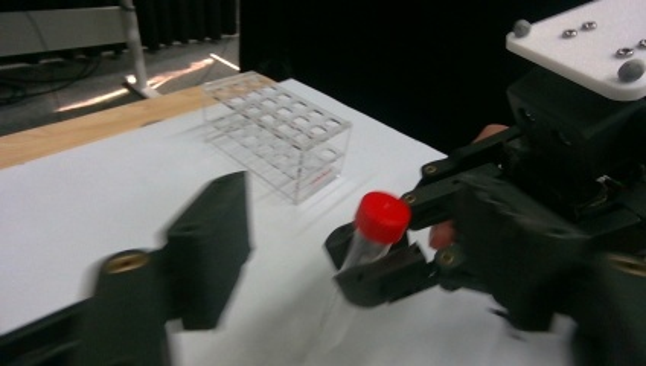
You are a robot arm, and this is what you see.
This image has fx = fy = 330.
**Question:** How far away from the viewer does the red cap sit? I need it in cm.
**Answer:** 13.0

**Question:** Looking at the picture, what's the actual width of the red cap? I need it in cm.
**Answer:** 2.0

